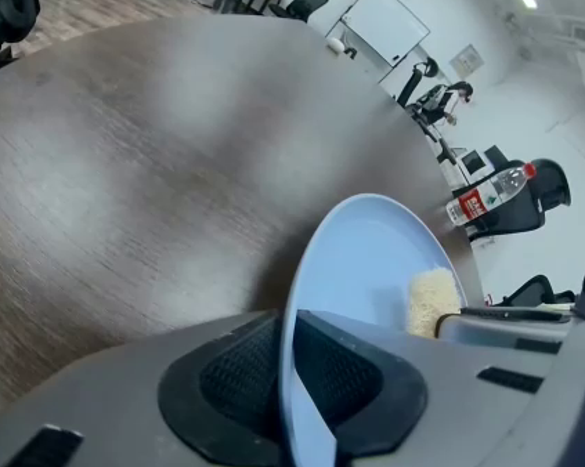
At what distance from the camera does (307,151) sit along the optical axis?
203 millimetres

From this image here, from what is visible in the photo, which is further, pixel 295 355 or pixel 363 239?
pixel 363 239

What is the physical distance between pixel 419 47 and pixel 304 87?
3894 mm

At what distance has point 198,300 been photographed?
0.324 feet

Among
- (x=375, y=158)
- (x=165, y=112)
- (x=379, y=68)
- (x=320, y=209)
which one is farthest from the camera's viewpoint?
(x=379, y=68)

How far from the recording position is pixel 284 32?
384mm

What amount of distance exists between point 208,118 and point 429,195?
0.439 m

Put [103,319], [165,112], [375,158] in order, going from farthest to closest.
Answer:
[375,158], [165,112], [103,319]

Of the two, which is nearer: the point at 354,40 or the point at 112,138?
the point at 112,138

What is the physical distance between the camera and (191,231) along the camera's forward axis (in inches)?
4.29

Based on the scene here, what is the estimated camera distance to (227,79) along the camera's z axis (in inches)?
7.04

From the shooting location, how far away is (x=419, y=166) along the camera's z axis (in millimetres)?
459

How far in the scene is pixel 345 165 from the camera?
23.4 centimetres

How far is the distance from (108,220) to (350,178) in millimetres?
222

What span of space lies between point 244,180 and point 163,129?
68mm

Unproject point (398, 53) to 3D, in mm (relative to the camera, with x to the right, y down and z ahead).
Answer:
(1720, -2768, 2382)

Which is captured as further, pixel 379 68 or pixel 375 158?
pixel 379 68

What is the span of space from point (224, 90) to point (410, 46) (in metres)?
3.915

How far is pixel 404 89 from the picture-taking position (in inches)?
58.79

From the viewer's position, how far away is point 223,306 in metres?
0.105

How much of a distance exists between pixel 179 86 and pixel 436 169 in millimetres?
747

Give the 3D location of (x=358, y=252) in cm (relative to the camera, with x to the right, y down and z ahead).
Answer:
(5.1, 1.5, 16.0)

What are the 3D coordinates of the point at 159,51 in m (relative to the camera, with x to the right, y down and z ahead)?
(-0.132, -0.179, 0.139)
